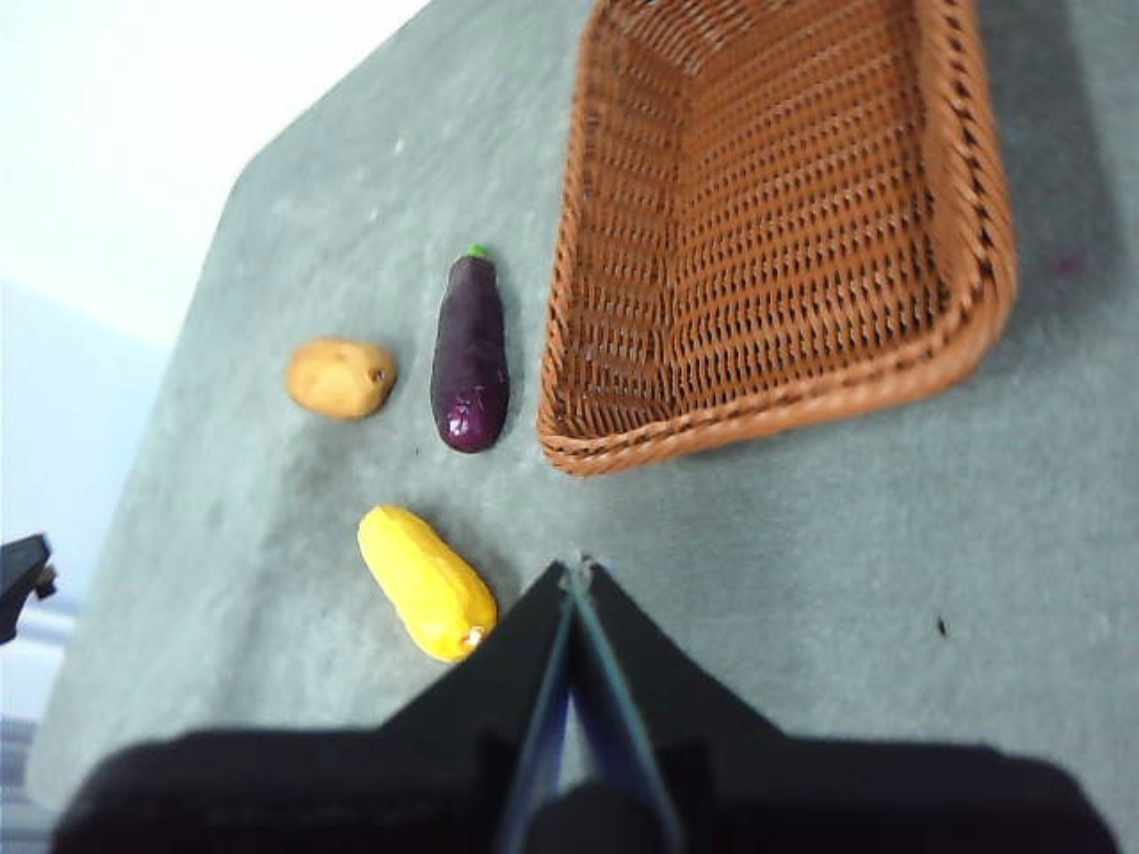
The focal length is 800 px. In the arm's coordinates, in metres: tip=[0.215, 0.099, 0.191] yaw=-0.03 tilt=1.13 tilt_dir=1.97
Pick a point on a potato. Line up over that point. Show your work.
Potato: pixel (342, 378)
Where the gripper would land: (970, 761)
Offset right in the picture ≈ -0.320 m
Offset up in the picture ≈ 0.271 m
Picture right, in the arm's axes = (cos(yaw), sin(yaw)) = (cos(-0.03), sin(-0.03)) = (1.000, -0.030)
Picture up, in the arm's axes = (-sin(yaw), cos(yaw)) = (0.030, 1.000)
Move = offset right × picture right + offset up × picture up = -0.320 × (1.000, -0.030) + 0.271 × (0.030, 1.000) = (-0.312, 0.281) m
Goal = tip + move = (0.215, 0.099) + (-0.312, 0.281) = (-0.097, 0.380) m
Distance to move = √((-0.312)² + 0.281²) = 0.420 m
Lined up before the move (within 0.02 m)? 0.420 ≥ 0.02, so no
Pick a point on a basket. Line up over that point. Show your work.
Basket: pixel (785, 257)
Where the gripper would land: (970, 761)
Offset right in the picture ≈ -0.016 m
Offset up in the picture ≈ 0.204 m
Picture right, in the arm's axes = (cos(yaw), sin(yaw)) = (cos(-0.03), sin(-0.03)) = (1.000, -0.030)
Picture up, in the arm's axes = (-sin(yaw), cos(yaw)) = (0.030, 1.000)
Move = offset right × picture right + offset up × picture up = -0.016 × (1.000, -0.030) + 0.204 × (0.030, 1.000) = (-0.010, 0.204) m
Goal = tip + move = (0.215, 0.099) + (-0.010, 0.204) = (0.205, 0.303) m
Distance to move = √((-0.010)² + 0.204²) = 0.204 m
Lined up before the move (within 0.02 m)? 0.204 ≥ 0.02, so no
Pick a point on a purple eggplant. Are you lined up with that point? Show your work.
Purple eggplant: pixel (468, 369)
Where the gripper would land: (970, 761)
Offset right in the picture ≈ -0.203 m
Offset up in the picture ≈ 0.226 m
Picture right, in the arm's axes = (cos(yaw), sin(yaw)) = (cos(-0.03), sin(-0.03)) = (1.000, -0.030)
Picture up, in the arm's axes = (-sin(yaw), cos(yaw)) = (0.030, 1.000)
Move = offset right × picture right + offset up × picture up = -0.203 × (1.000, -0.030) + 0.226 × (0.030, 1.000) = (-0.196, 0.232) m
Goal = tip + move = (0.215, 0.099) + (-0.196, 0.232) = (0.019, 0.331) m
Distance to move = √((-0.196)² + 0.232²) = 0.304 m
Lined up (within 0.02 m)? 0.304 ≥ 0.02, so no
